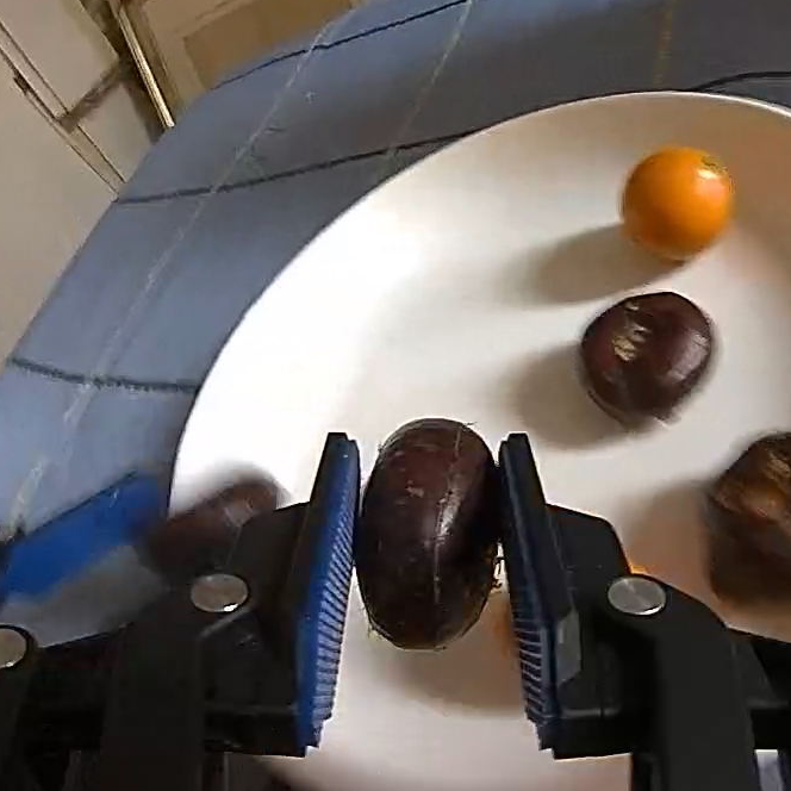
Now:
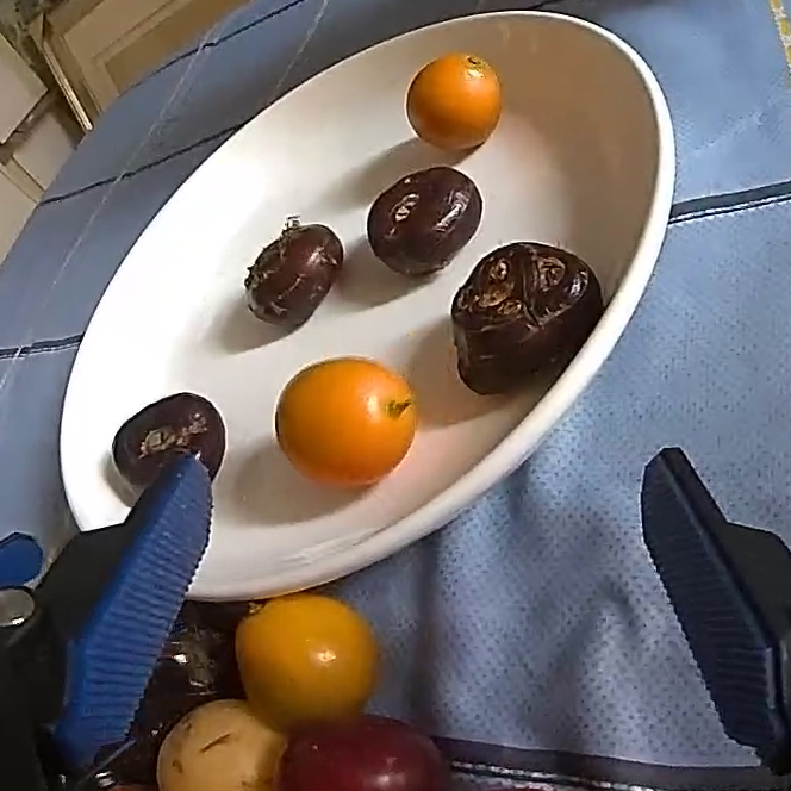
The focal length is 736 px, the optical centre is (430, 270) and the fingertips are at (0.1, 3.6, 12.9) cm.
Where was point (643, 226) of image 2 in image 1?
out of view
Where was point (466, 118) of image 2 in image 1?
[693, 227]
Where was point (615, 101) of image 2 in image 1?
out of view
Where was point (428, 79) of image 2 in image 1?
[652, 173]
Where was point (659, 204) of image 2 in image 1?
out of view
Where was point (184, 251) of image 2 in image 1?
[320, 313]
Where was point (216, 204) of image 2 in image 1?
[360, 264]
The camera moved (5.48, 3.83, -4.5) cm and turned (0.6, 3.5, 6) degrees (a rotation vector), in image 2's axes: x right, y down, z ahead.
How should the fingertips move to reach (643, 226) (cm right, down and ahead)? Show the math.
In image 1: out of view, so can't triangulate
Estimated depth ≈ 17.6 cm
Right of the camera ≈ 5.3 cm
Down from the camera ≈ -1.1 cm
Offset = (right, down, depth) − fingertips = (5.3, -1.1, 17.6) − (0.1, 3.6, 12.9) = (5.2, -4.7, 4.7) cm
Between the fingers? no
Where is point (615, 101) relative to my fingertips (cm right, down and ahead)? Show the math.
In image 1: out of view, so can't triangulate
Estimated depth ≈ 23.2 cm
Right of the camera ≈ 6.1 cm
Down from the camera ≈ -5.5 cm
Offset = (right, down, depth) − fingertips = (6.1, -5.5, 23.2) − (0.1, 3.6, 12.9) = (6.0, -9.1, 10.3) cm
Between the fingers? no
